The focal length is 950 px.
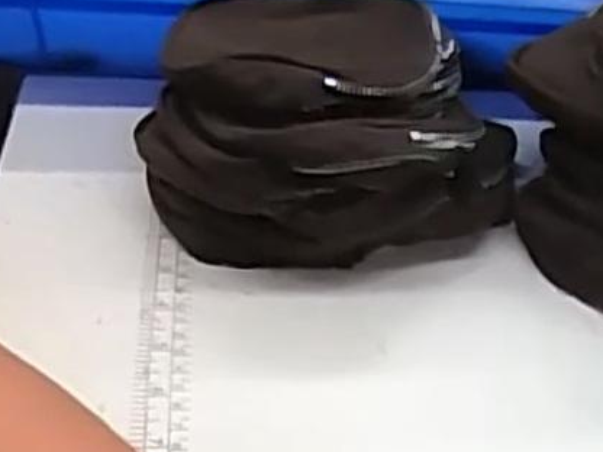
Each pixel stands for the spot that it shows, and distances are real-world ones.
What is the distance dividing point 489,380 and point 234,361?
0.354 ft

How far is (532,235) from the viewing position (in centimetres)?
48.1

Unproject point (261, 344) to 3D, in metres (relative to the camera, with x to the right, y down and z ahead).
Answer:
(-0.017, 0.051, 0.423)

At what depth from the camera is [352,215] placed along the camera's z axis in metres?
0.438

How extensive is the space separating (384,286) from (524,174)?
134mm

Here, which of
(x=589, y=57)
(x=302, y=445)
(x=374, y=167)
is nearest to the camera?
(x=302, y=445)

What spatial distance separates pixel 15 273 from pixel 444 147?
207 mm

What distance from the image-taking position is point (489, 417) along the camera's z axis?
15.17 inches

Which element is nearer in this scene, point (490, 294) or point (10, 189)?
point (490, 294)

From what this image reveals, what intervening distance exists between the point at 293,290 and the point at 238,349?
0.048 m

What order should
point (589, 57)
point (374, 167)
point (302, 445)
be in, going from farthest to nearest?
point (589, 57) → point (374, 167) → point (302, 445)

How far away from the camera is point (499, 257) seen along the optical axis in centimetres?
48.7

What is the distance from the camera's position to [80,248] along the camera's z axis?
0.474 metres

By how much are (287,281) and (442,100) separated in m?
0.123

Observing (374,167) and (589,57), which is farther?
(589,57)

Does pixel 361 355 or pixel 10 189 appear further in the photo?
pixel 10 189

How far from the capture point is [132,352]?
42.2cm

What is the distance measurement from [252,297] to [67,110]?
0.187 metres

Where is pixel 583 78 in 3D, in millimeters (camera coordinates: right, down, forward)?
(150, -78, 490)

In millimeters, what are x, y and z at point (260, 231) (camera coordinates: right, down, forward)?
(-19, 2, 448)

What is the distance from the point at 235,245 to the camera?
1.507 feet

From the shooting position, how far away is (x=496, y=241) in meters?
0.495

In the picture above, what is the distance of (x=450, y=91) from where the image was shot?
1.624 ft
